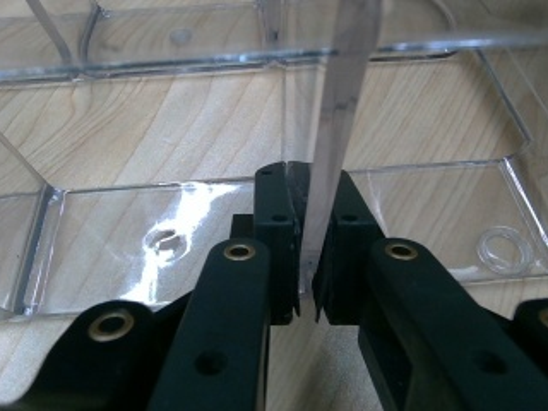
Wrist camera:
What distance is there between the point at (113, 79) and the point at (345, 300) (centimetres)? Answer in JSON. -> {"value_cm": 13.2}
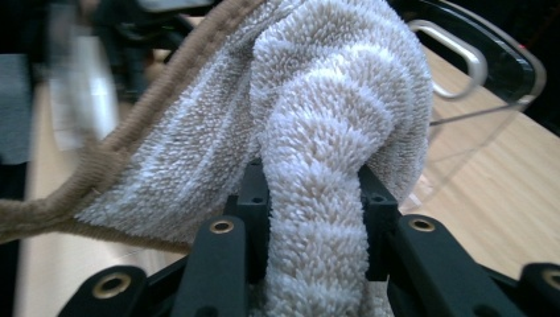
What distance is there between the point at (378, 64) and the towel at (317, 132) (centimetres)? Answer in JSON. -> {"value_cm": 2.4}
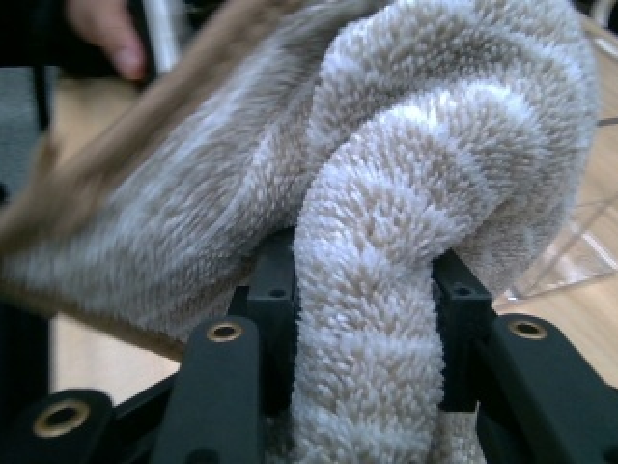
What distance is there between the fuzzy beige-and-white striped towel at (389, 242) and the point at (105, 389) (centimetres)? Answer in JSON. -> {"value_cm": 15.7}
